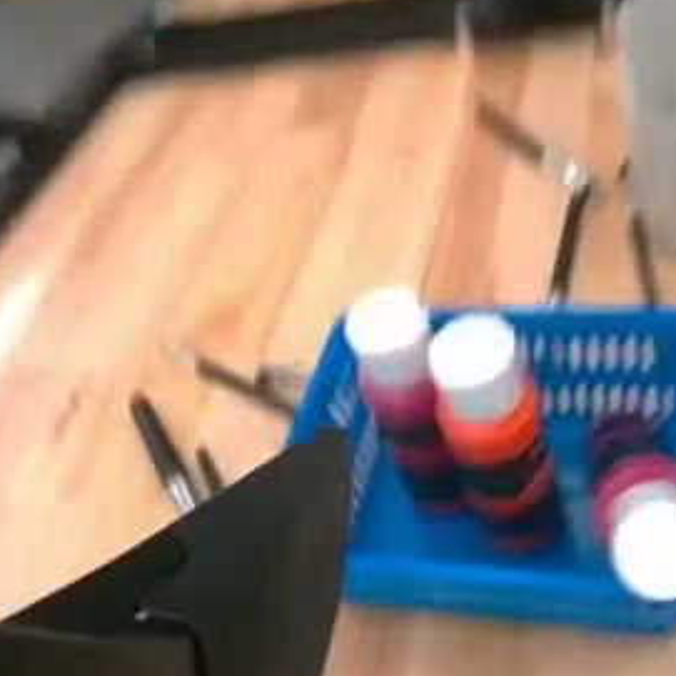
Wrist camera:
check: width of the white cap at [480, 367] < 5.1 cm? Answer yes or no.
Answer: Yes.
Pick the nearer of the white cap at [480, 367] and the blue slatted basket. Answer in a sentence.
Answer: Of the two, the white cap at [480, 367] and the blue slatted basket, the one nearest the camera is the white cap.
